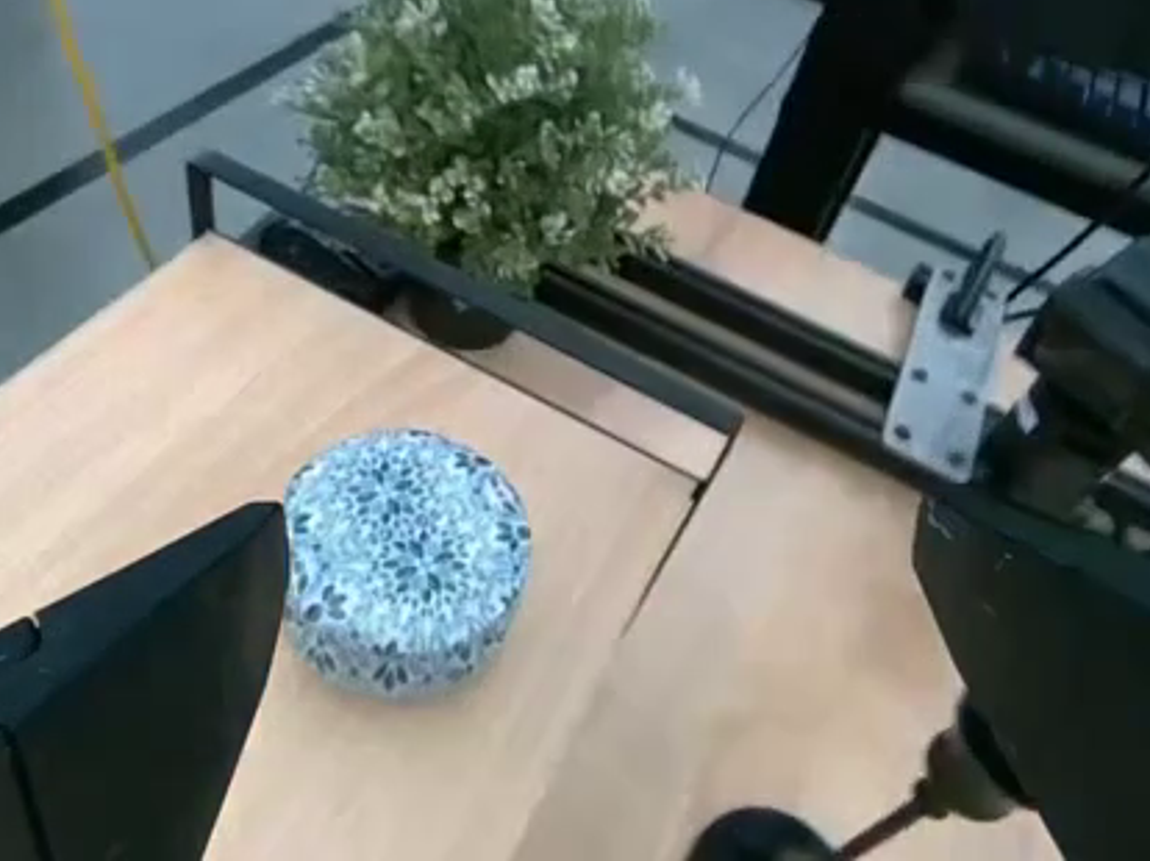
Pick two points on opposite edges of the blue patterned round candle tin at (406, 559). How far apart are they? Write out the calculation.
Actual size: about 6.5 cm
Opposite edges: (406, 429), (406, 698)
Size in pixels = 698 - 429 = 269 px
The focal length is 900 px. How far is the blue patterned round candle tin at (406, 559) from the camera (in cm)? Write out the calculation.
Distance from the camera = focal length * actual size / size in pixels = 900 * 6.5 / 269 = 21.7 cm
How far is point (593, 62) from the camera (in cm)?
37.6
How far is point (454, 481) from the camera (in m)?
0.22
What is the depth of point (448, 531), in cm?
21.4
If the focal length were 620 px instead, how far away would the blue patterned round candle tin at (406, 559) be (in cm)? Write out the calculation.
Distance from the camera = focal length * actual size / size in pixels = 620 * 6.5 / 269 = 15.0 cm
